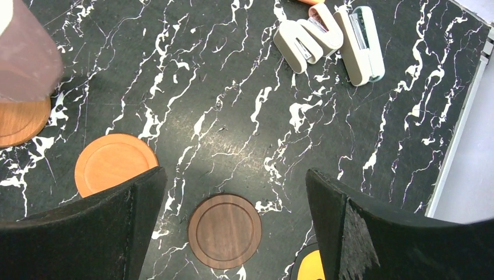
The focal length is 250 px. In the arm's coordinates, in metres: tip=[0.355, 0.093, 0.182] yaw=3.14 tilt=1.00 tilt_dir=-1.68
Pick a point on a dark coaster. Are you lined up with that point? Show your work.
Dark coaster: at (224, 230)
Where the gripper would land if lowered straight down: (217, 172)
Offset right in the image: about 0.009 m
Offset up in the image: about -0.070 m
Image right, in the arm's axes = (cos(yaw), sin(yaw)) = (cos(3.14), sin(3.14)) = (-1.000, 0.002)
Image up, in the arm's axes = (-sin(yaw), cos(yaw)) = (-0.002, -1.000)
Move = offset right * image right + offset up * image up = 0.009 * (-1.000, 0.002) + (-0.070) * (-0.002, -1.000) = (-0.009, 0.070) m
Target = tip + move = (0.355, 0.093) + (-0.009, 0.070) = (0.346, 0.163) m
Distance to move = sqrt((-0.009)^2 + 0.070^2) = 0.071 m
Lined up (within 0.02 m)? 0.071 >= 0.02, so no
